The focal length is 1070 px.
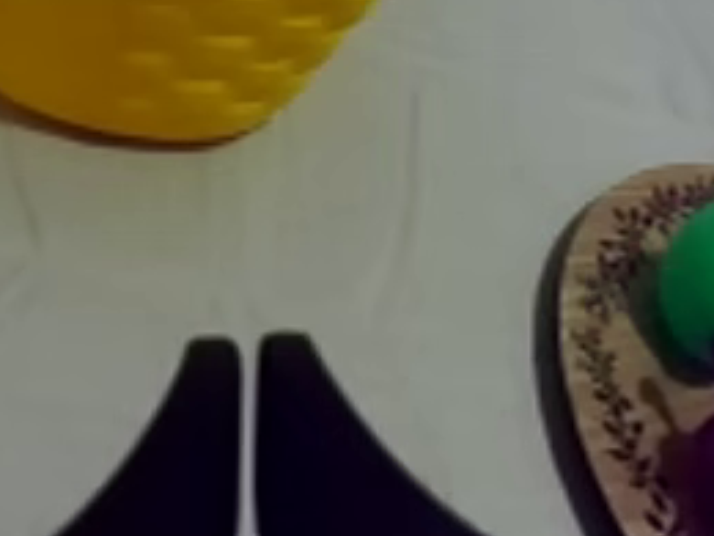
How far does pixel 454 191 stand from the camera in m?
0.465

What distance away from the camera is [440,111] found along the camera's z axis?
1.663 ft

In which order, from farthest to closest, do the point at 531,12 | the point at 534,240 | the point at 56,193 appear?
1. the point at 531,12
2. the point at 534,240
3. the point at 56,193

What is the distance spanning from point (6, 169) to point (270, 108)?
10.8 cm

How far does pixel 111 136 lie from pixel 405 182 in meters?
0.128

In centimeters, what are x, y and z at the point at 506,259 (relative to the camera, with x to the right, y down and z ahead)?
(6.3, -0.3, 44.3)

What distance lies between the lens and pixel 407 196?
0.450 meters

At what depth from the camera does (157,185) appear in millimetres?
398

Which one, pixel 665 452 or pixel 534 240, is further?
pixel 534 240

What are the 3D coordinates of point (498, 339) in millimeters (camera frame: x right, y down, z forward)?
(54, 28, 408)

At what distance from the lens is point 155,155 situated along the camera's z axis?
1.344 ft

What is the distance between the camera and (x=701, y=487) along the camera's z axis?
0.362 m

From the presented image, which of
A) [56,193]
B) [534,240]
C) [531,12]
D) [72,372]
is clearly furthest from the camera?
[531,12]

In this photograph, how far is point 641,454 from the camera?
0.380 metres

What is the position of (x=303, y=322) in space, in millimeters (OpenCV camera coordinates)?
(-19, 19, 378)

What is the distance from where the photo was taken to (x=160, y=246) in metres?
0.378

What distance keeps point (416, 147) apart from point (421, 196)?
0.111 ft

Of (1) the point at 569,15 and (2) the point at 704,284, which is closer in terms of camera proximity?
(2) the point at 704,284

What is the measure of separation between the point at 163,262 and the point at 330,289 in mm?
63

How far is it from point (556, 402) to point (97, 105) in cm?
20.5

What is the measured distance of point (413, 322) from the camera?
39.7 cm

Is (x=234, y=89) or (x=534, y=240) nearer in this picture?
(x=234, y=89)

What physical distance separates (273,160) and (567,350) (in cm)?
14.2
